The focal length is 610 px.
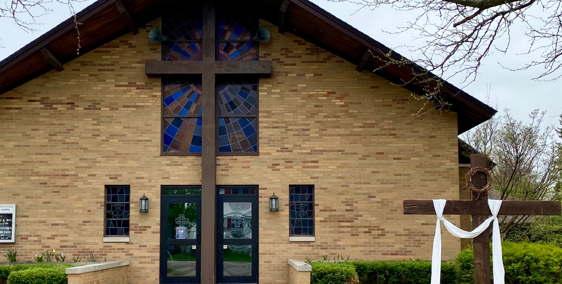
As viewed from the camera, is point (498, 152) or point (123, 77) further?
point (498, 152)

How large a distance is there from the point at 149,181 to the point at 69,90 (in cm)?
306

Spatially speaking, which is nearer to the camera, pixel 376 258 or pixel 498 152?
pixel 376 258

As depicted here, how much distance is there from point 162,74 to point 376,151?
5610 mm

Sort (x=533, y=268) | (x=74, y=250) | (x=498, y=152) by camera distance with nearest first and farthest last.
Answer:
(x=533, y=268) → (x=74, y=250) → (x=498, y=152)

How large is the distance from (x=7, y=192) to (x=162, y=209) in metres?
3.86

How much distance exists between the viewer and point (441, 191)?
1511 cm

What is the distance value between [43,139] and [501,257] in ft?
36.7

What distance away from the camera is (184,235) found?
14.8 meters

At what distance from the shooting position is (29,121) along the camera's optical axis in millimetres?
14766

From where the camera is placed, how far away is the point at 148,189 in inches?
583

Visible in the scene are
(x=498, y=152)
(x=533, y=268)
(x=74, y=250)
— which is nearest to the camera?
(x=533, y=268)

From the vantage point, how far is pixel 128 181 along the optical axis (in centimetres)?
1479

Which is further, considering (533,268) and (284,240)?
(284,240)

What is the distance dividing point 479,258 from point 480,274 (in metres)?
0.18

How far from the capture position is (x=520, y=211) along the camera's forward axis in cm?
759

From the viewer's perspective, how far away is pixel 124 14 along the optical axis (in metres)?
14.1

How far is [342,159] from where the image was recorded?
1514 centimetres

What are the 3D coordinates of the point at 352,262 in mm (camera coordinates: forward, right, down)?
(13267, 1526, 2597)

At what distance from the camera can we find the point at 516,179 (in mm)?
18149

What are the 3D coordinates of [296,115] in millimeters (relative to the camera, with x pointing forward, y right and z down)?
(15267, 380, -664)

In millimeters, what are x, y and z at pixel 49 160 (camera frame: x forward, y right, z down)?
(14707, -5726, 458)

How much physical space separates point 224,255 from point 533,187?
10.4 metres
